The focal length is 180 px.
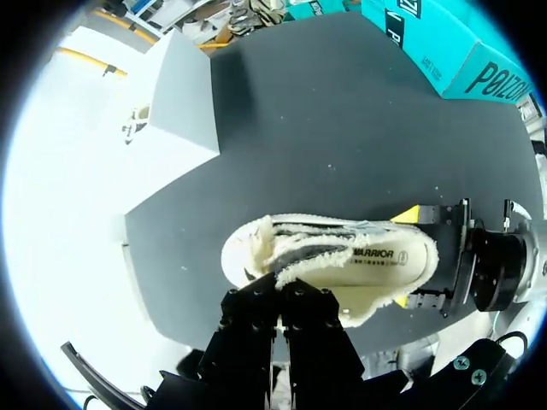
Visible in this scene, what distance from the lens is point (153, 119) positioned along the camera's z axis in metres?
0.142

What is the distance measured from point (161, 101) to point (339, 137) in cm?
23.5

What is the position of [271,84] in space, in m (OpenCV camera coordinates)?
(-0.012, -0.215, 0.257)

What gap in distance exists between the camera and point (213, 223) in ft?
0.934

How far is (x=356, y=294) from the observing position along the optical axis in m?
0.163

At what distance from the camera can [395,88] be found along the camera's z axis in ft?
0.613

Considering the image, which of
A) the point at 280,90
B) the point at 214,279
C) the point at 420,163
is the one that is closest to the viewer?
the point at 420,163

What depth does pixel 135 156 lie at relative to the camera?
17.0 centimetres

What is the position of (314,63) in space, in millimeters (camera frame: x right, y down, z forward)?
(63, -252, 230)

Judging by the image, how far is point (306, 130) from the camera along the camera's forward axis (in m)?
0.237

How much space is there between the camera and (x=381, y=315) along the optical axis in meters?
0.193

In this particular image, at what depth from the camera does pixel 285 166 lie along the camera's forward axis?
24.7 centimetres

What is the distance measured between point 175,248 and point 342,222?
311mm

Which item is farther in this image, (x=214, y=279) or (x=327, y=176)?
(x=214, y=279)

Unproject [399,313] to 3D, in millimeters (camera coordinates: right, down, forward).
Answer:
(173, 148, 184)

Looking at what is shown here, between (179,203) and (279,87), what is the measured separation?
281mm

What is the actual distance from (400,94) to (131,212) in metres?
0.658

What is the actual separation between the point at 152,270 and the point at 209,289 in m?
0.201

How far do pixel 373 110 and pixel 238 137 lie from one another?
21.3 centimetres

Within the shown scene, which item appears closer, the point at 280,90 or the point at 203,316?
the point at 280,90

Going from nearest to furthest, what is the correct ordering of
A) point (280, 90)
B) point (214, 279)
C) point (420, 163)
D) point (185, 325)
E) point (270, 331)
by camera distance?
point (270, 331) < point (420, 163) < point (280, 90) < point (214, 279) < point (185, 325)

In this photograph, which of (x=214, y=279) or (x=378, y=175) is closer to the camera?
(x=378, y=175)

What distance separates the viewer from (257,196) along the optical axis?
0.849ft
